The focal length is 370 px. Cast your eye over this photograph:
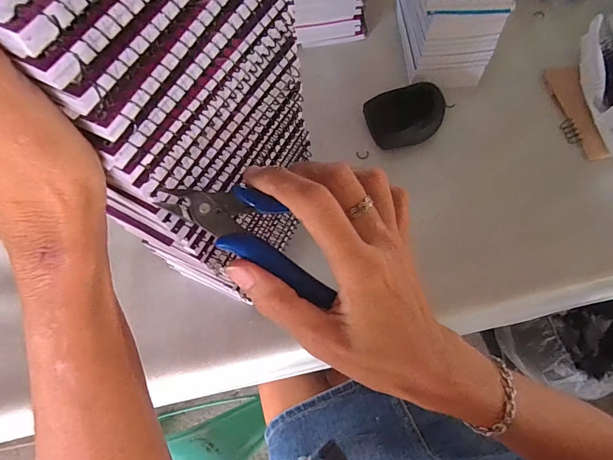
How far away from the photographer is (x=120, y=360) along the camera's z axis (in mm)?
184

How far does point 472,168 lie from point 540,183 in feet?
0.225

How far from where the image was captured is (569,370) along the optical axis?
0.697m

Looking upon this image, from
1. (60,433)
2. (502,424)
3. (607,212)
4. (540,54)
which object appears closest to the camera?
(60,433)

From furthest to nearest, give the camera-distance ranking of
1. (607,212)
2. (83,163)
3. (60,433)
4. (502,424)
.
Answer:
(607,212) > (502,424) > (60,433) > (83,163)

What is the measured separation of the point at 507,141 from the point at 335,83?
0.683 ft

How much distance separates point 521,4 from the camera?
0.469m

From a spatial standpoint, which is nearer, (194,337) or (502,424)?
(502,424)

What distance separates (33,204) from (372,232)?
14.0cm

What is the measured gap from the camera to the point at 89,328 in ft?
0.544

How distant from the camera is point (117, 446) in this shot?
0.182m

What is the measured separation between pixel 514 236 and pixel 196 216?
313 mm

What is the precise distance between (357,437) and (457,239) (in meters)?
0.285

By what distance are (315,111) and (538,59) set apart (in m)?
0.279

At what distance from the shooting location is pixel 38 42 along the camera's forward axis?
0.119 metres

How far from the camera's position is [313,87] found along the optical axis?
44.3 cm

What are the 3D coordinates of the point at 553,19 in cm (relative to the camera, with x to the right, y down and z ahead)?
(31.6, -26.8, 44.8)

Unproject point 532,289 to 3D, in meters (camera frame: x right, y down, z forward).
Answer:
(0.218, 0.057, 0.341)

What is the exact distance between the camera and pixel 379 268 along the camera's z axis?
0.601 feet

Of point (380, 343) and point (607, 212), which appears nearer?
point (380, 343)

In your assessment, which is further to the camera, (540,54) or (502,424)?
(540,54)

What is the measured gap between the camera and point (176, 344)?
0.348 meters

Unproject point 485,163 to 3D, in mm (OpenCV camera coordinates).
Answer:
(196, -73, 388)
